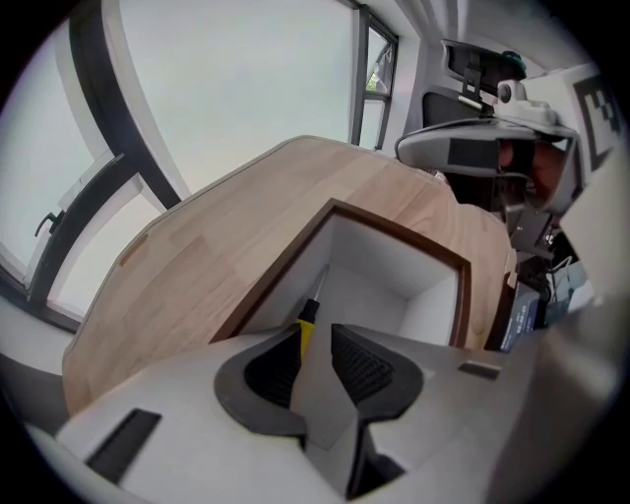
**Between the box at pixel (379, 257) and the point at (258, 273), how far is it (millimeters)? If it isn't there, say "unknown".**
150 mm

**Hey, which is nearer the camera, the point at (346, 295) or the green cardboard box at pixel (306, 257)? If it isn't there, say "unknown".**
unknown

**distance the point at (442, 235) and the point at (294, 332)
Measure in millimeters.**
281 mm

